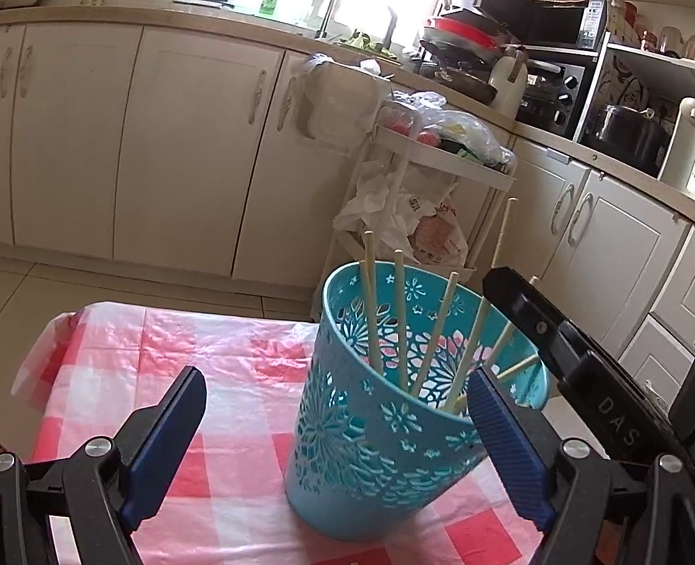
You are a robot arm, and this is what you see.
line length the red-and-white checked tablecloth near column 228, row 562 to pixel column 215, row 151: 92.7cm.
distance camera to pixel column 223, row 372: 32.2cm.
the teal perforated basket near column 386, row 423 z distance from camera: 14.8cm.
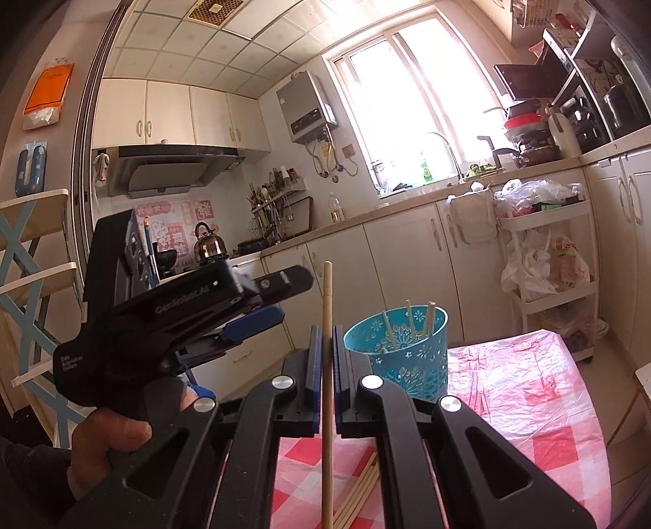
line length pixel column 226, row 218 to pixel column 377, row 170: 133.1cm.
distance camera to pixel column 377, row 170: 170.4cm.
pixel column 377, row 121 z distance from camera: 161.4cm.
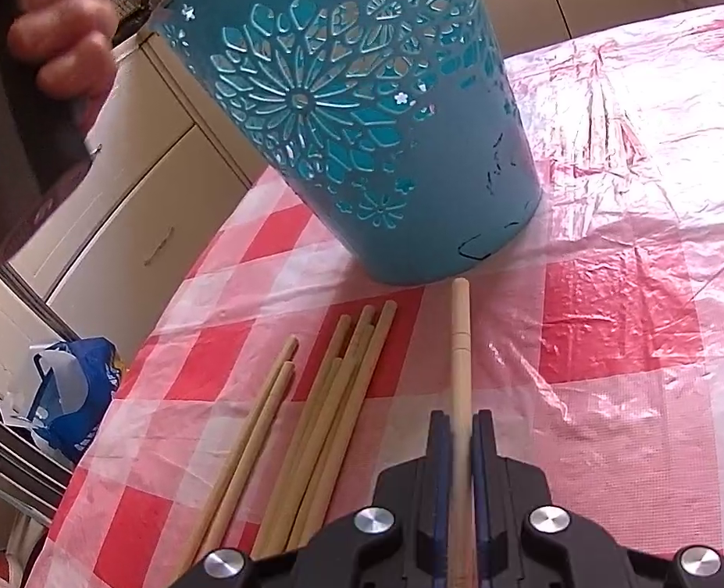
line length pixel column 643, row 383 to the blue basket near column 350, row 100: 13.4cm.
distance camera to pixel column 144, row 278: 129.3cm.
the blue basket near column 350, row 100 z distance from camera: 15.8cm.
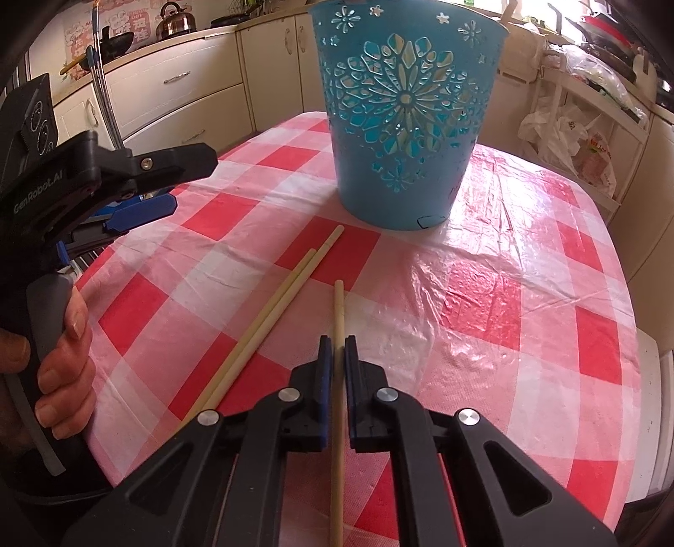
line length the bucket near column 405, row 122 to pixel column 209, row 202: 19.5cm.
distance camera to the bucket near column 405, row 122: 12.0cm.
the tablecloth near column 527, row 295 z distance from camera: 14.8cm.
